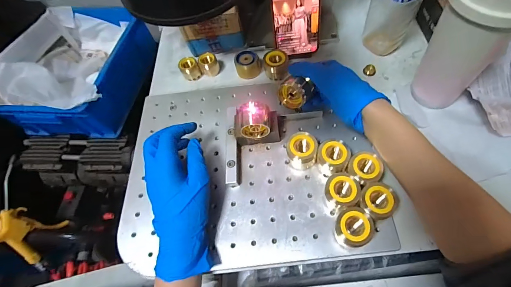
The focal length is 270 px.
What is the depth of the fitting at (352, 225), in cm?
31.0
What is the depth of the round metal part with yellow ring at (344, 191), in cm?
32.9
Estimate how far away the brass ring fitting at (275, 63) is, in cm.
44.5
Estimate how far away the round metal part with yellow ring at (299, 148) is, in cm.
35.5
